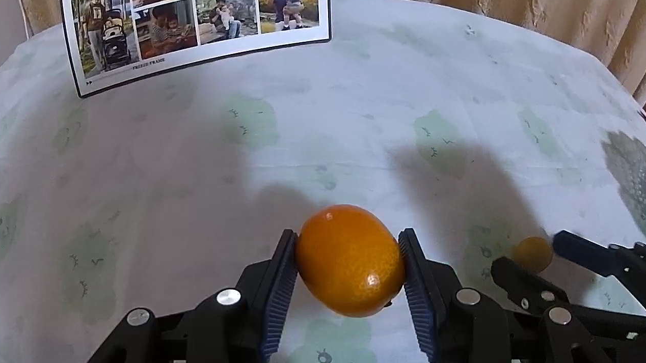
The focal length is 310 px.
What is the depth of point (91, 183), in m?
0.176
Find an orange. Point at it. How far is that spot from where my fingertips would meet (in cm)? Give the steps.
Where the fingertips would meet: pixel (347, 237), depth ≈ 13.1 cm
Orange: pixel (347, 256), depth ≈ 9.9 cm
Ahead = object depth - fingertip depth = 9.9 - 13.1 = -3.2 cm
Right of the fingertips ≈ 0.0 cm
Down from the fingertips ≈ -0.2 cm
Distance = √(ahead² + right² + down²) = √((-3.2)² + 0.0² + (-0.2)²) = 3.2 cm
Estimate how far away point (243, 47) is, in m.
0.304
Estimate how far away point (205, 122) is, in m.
0.233
